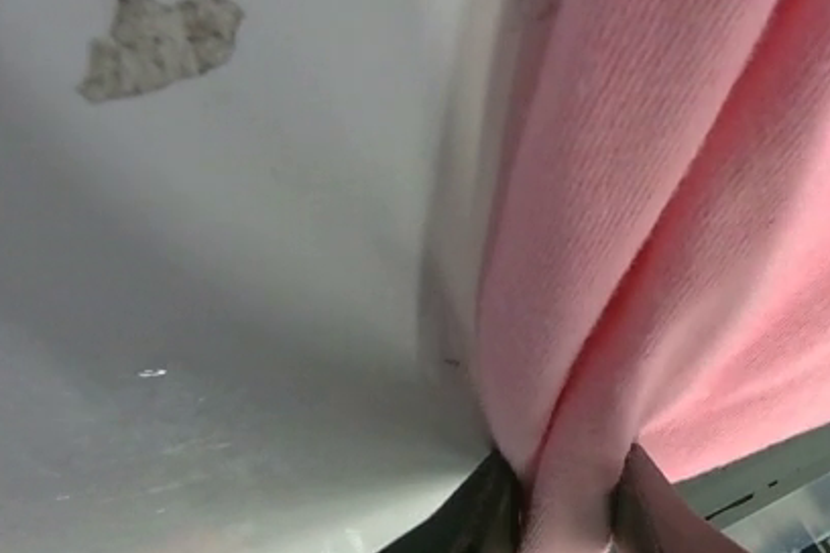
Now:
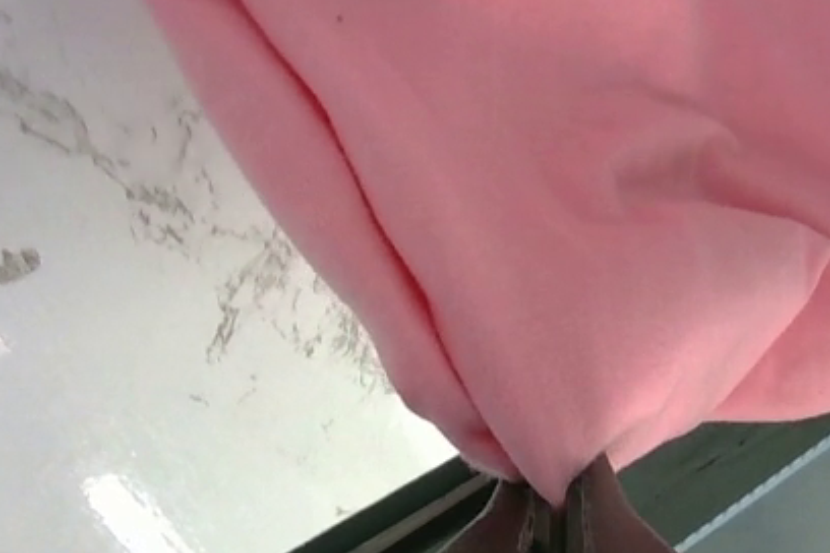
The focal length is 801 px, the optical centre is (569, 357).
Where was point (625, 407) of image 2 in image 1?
moved
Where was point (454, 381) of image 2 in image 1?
moved
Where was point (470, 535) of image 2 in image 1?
on the gripper
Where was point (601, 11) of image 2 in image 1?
out of view
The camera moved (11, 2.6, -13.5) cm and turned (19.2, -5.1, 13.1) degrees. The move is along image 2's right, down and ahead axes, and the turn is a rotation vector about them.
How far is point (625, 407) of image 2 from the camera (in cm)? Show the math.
In image 1: it moved, so can't triangulate
Estimated depth: about 13.9 cm
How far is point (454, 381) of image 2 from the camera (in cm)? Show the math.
In image 1: it moved, so can't triangulate
Estimated depth: about 13.9 cm
